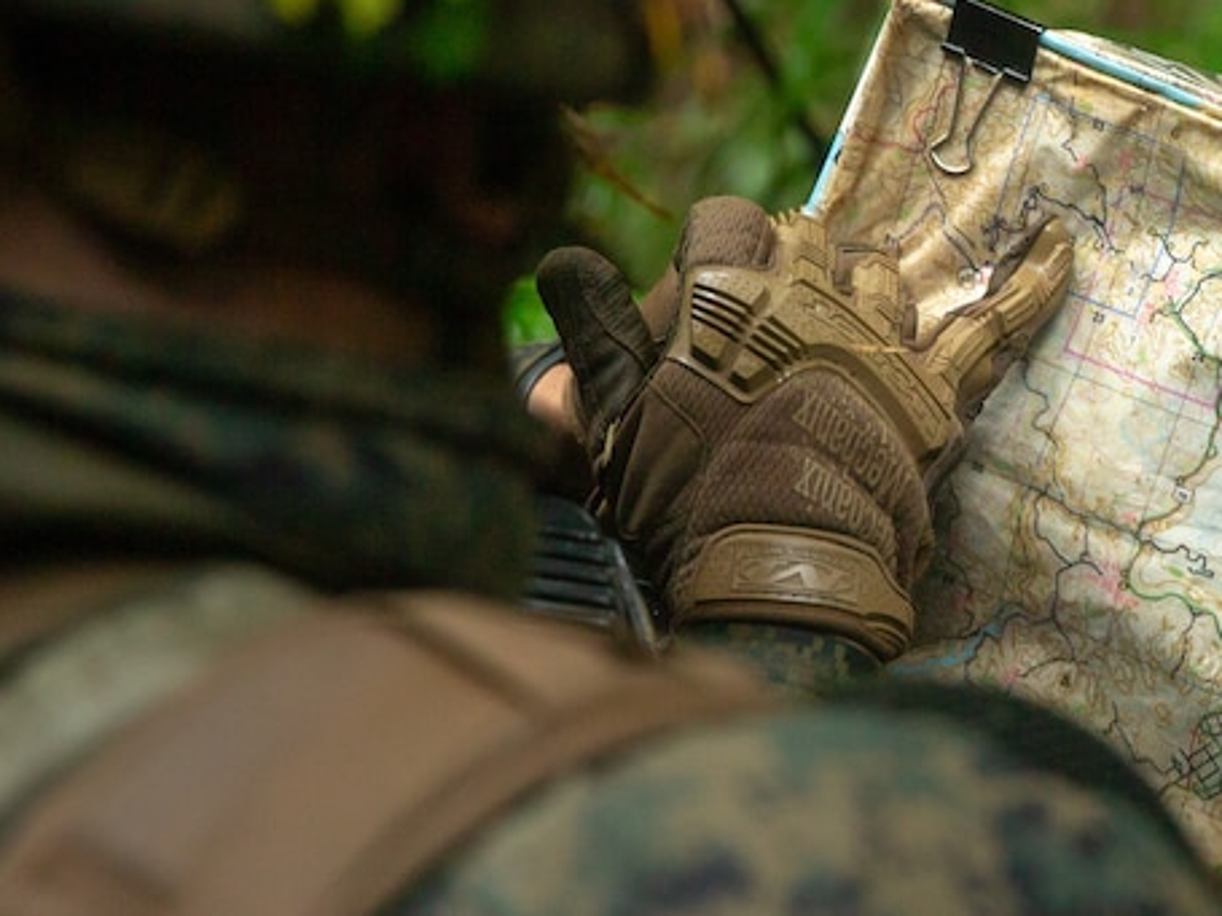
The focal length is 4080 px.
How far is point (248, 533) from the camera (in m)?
0.951
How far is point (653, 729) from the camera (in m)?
0.927
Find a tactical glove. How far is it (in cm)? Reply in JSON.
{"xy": [785, 412], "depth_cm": 132.5}
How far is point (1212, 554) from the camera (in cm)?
137.2
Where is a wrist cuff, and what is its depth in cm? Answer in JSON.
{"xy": [793, 584], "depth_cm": 129.7}
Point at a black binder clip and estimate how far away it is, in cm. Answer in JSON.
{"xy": [987, 52], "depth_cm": 144.5}
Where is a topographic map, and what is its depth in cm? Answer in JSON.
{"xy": [1148, 404], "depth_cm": 139.8}
